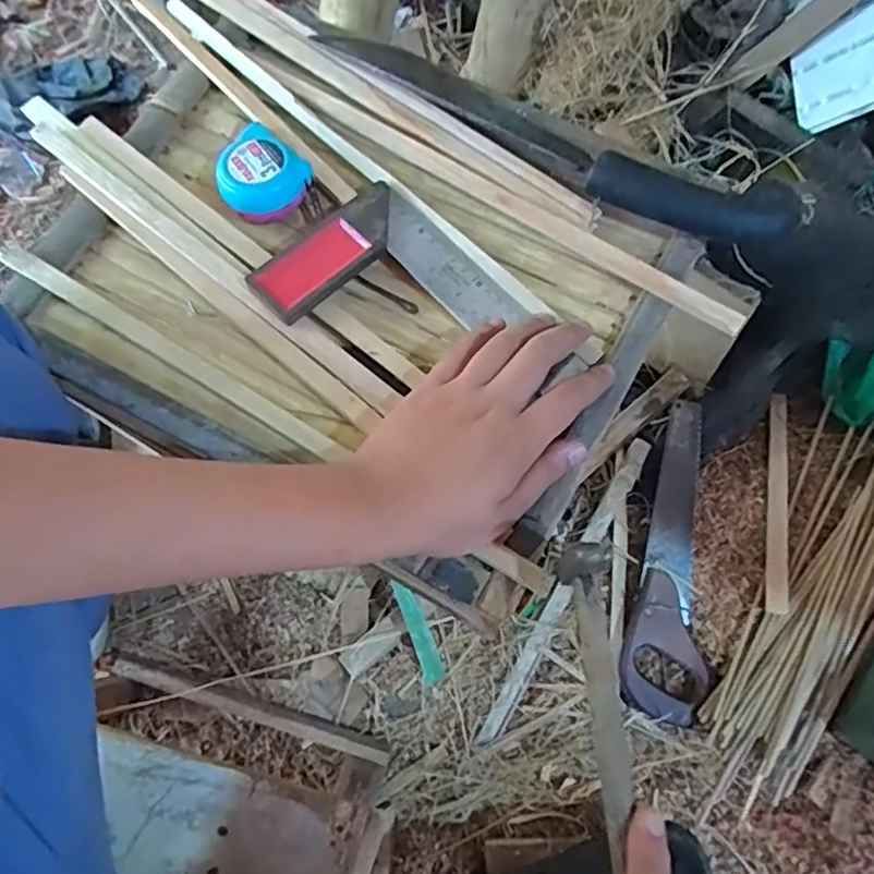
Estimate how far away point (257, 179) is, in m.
0.429
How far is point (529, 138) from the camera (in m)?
0.434
